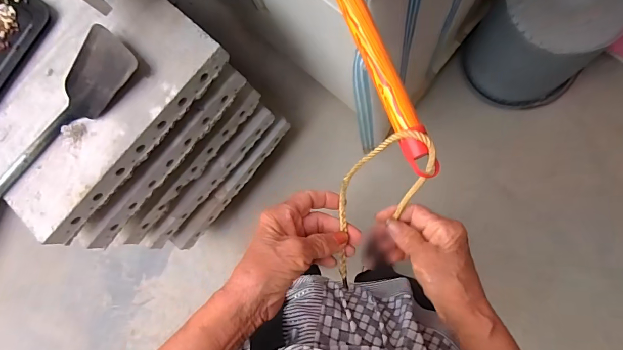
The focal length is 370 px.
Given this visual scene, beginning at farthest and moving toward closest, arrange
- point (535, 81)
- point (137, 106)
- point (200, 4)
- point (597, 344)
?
point (200, 4) → point (535, 81) → point (597, 344) → point (137, 106)

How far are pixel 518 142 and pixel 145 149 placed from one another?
956mm

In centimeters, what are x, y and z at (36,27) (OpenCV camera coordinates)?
(-54.6, -29.4, 73.3)

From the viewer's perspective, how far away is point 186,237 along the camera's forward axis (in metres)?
1.080

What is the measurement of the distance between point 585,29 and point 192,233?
3.567 feet

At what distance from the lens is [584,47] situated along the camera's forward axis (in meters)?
0.787

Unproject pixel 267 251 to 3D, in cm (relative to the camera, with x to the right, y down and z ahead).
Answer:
(-3.6, 6.1, 29.7)

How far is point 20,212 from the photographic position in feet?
2.256

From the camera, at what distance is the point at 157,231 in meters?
0.956

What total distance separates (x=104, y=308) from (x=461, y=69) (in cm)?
143.1

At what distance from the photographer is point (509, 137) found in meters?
1.041

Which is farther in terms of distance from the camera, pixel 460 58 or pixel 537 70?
pixel 460 58

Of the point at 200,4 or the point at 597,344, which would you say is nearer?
the point at 597,344

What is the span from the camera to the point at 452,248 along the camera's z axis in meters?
0.326

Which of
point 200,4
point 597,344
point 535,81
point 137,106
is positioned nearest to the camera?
point 137,106

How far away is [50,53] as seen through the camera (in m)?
0.719

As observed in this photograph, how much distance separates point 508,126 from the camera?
3.453ft

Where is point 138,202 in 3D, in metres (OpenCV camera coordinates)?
(-0.369, 0.058, 0.786)

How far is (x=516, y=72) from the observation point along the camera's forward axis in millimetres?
1016

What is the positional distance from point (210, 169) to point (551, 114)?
955 mm

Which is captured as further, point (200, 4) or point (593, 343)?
point (200, 4)

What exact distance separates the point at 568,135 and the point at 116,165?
114.5 centimetres

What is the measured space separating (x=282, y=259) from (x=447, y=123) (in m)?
0.932
